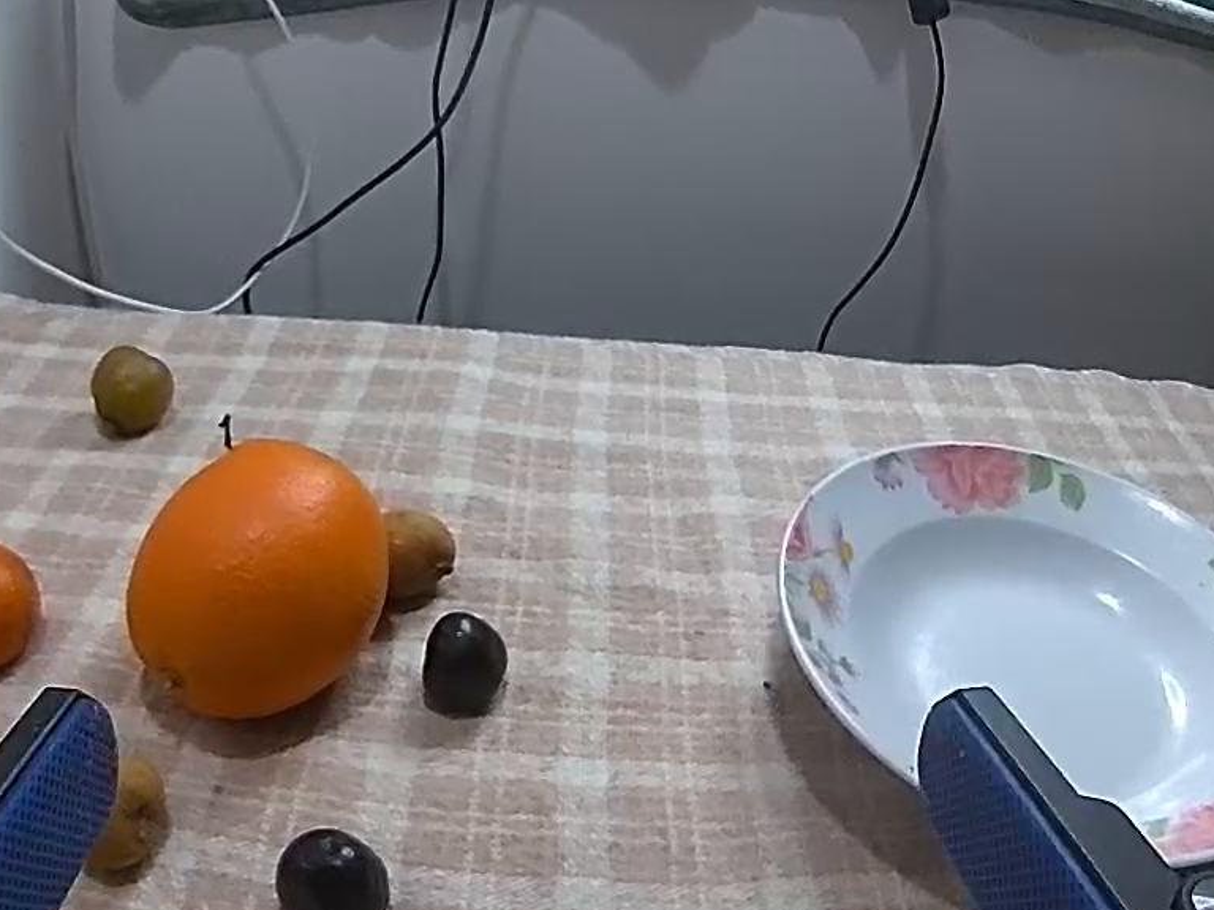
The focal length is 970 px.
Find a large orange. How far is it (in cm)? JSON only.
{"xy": [261, 575], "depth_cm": 22.2}
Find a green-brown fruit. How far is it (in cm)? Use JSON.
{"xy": [128, 389], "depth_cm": 34.3}
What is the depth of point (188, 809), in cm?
21.4
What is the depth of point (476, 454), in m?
0.351
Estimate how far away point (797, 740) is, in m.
0.244
